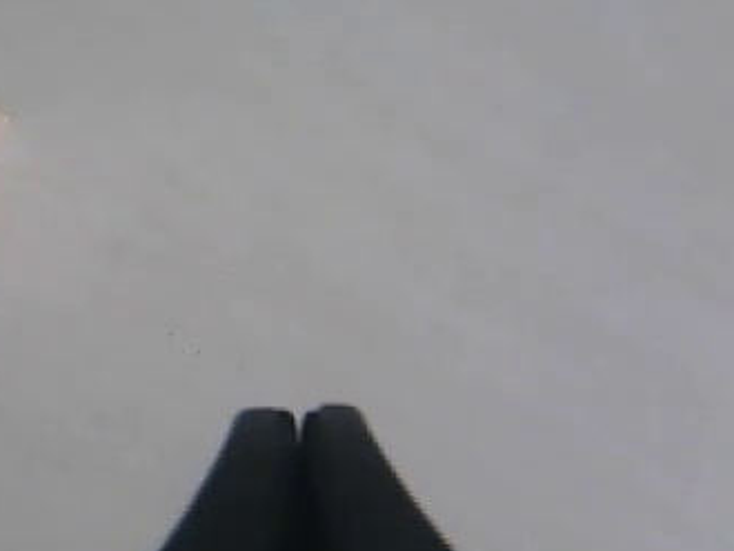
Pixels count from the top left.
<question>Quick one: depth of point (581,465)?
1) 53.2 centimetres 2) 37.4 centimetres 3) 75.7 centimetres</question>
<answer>2)</answer>
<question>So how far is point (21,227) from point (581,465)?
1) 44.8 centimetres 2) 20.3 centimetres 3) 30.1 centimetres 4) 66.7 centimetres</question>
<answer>2)</answer>
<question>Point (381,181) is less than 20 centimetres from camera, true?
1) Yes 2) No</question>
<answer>2)</answer>
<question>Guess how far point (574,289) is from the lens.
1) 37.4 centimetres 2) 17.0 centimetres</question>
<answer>1)</answer>
